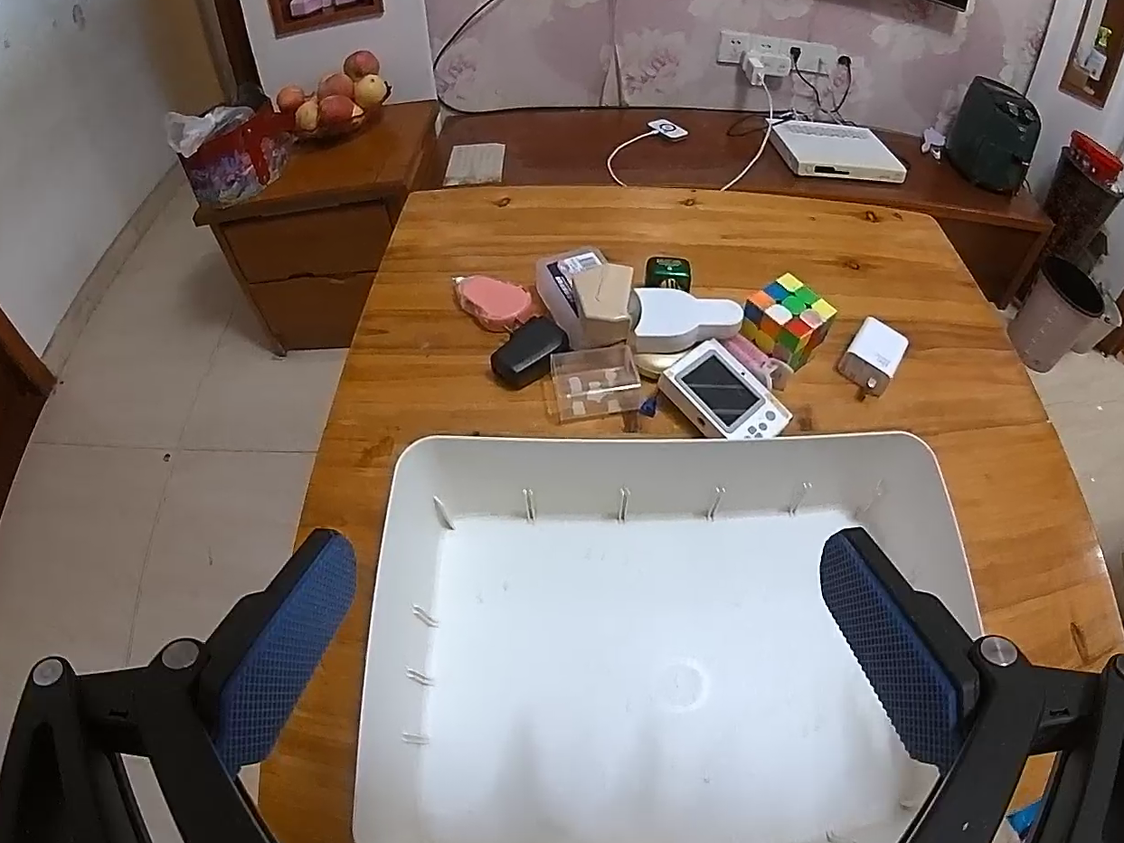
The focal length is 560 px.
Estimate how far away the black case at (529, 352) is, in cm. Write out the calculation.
Physical size ≈ 6.2 cm
Edge pixels: (499, 383), (557, 325)
Apparent size = √((557 - 499)² + (383 - 325)²) = 82 px
Depth = focal length · physical size / apparent size = 560 · 6.2 / 82 = 42.3 cm
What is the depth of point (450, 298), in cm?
48.2
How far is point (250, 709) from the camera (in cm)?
6.2
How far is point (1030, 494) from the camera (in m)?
0.35
